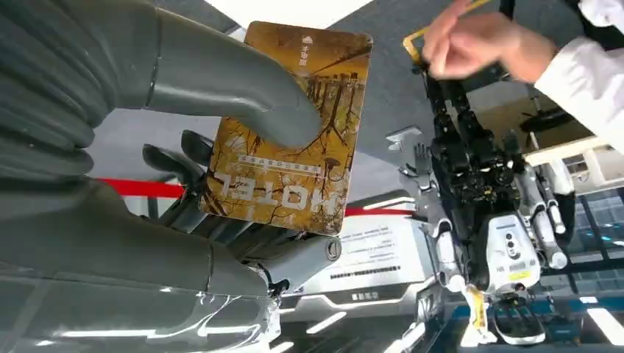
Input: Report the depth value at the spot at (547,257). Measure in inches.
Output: About 69.8in.
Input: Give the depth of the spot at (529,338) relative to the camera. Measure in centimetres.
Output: About 160.8cm.
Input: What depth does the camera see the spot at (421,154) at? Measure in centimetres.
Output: About 188.1cm.
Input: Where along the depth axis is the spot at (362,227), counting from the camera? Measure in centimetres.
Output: About 792.6cm.
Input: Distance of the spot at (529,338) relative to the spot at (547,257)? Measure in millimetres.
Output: About 459mm.
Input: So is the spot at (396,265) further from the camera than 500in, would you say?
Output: No.
